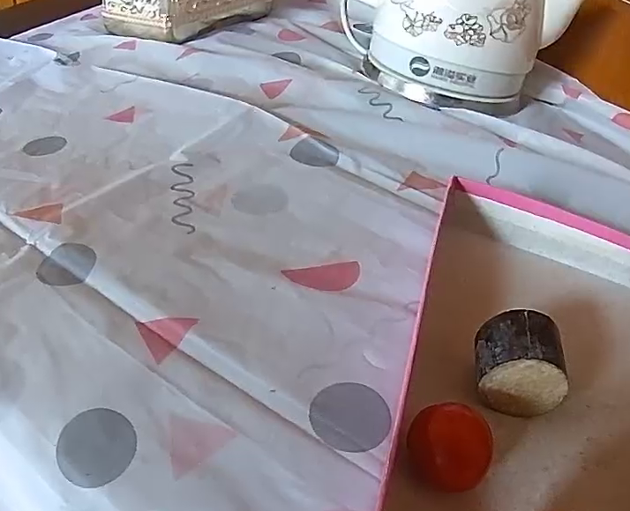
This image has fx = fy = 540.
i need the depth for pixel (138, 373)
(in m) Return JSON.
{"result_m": 0.194}

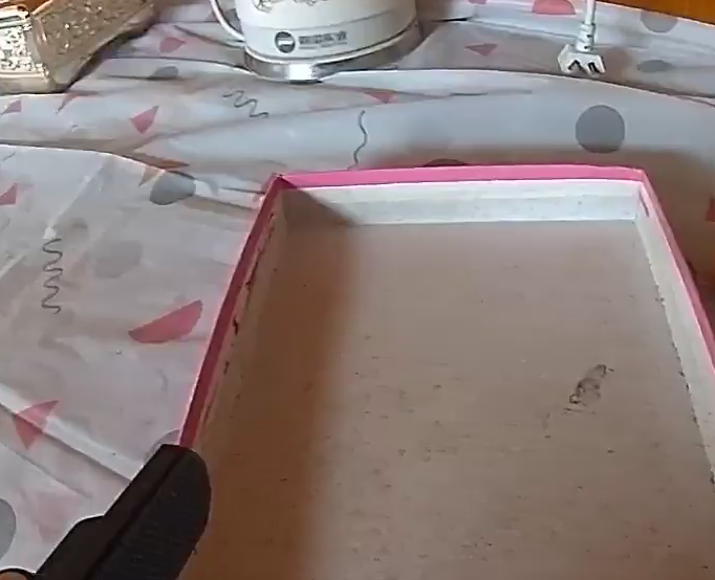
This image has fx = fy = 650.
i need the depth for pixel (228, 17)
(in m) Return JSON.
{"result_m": 0.560}

